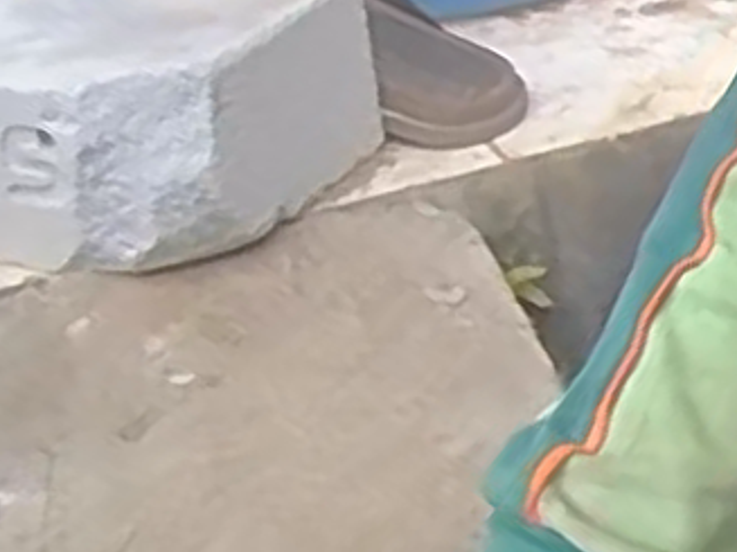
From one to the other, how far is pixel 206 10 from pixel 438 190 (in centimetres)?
14.9

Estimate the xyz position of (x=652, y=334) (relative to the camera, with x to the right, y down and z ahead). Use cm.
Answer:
(7.5, 1.5, 36.4)

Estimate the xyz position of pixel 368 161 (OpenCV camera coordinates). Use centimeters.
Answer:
(0.1, -6.2, 75.6)

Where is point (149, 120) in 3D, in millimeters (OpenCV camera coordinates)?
(-97, -70, 647)

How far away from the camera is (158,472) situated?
61.2cm

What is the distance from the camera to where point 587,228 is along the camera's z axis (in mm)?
763

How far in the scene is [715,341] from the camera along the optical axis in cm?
35.6

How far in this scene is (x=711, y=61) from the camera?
2.660 ft

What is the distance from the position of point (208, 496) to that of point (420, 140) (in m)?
0.251

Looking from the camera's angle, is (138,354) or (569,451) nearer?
(569,451)

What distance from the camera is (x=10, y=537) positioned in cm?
59.7

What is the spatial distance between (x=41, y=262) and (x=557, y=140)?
0.272 metres

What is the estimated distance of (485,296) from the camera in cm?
68.4

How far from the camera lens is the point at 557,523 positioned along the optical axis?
0.344 meters

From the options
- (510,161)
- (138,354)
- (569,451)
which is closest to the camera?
(569,451)

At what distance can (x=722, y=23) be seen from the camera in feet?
2.827

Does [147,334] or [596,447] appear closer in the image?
[596,447]

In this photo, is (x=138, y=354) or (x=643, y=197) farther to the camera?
(x=643, y=197)

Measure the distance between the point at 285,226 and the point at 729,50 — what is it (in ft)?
0.984

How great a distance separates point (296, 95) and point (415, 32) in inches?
5.67

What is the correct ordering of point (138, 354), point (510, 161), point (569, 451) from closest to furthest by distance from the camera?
point (569, 451), point (138, 354), point (510, 161)

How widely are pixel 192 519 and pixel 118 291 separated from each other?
5.36 inches

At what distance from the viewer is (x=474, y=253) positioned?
70.5 centimetres
